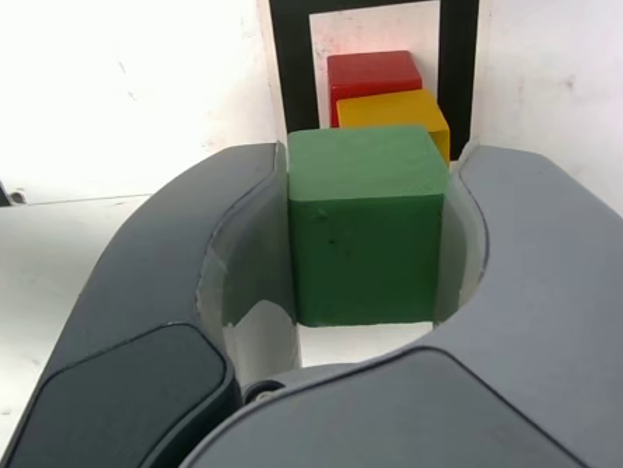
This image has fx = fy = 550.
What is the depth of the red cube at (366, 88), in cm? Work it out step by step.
Actual span ≈ 4.0 cm
Edge pixels: (330, 91), (422, 84)
Span in the image = √((422 − 330)² + (91 − 84)²) = 92 px
Distance from the camera = focal length × actual span ÷ span in the image = 550 × 4.0 ÷ 92 = 23.9 cm
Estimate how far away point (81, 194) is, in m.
0.319
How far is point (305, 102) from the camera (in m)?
0.284
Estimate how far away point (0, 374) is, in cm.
41.5
